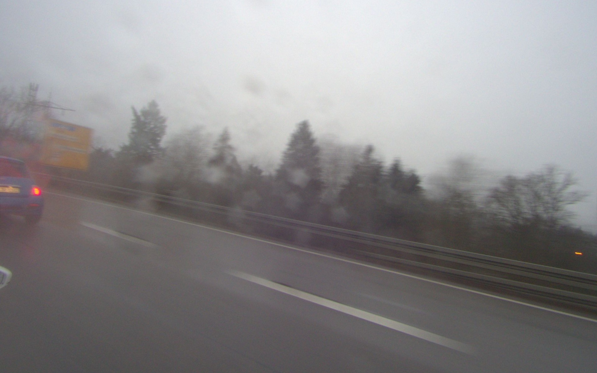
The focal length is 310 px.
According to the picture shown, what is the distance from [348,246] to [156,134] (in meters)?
60.9

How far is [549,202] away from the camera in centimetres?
6744

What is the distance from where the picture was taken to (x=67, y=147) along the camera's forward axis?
23.2 meters

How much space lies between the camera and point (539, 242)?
10.7 metres

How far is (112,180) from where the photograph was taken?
82.9 ft

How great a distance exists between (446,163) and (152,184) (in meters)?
19.9

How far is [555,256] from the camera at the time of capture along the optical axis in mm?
12057

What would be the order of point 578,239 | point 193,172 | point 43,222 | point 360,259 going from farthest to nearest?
point 193,172
point 578,239
point 360,259
point 43,222

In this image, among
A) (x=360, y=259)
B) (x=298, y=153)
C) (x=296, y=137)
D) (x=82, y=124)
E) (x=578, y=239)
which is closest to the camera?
(x=360, y=259)

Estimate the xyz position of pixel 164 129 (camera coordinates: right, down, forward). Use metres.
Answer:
(-29.25, -13.62, 66.02)

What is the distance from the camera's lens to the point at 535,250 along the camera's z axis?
1065 cm

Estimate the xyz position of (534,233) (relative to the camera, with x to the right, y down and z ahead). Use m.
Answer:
(8.25, 1.32, 10.76)

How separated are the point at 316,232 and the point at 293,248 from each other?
3.38 ft

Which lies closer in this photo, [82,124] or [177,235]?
[177,235]

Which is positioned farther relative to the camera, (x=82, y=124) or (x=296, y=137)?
(x=296, y=137)

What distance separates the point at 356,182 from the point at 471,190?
8440mm

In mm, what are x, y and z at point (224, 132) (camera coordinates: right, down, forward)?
(-14920, -11865, 60794)

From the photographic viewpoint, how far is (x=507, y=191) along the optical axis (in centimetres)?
2051

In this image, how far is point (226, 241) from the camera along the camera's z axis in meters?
8.57

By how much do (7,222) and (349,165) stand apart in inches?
807

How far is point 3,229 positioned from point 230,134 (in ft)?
188

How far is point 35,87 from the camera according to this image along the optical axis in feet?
70.1

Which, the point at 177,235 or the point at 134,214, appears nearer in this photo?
the point at 177,235
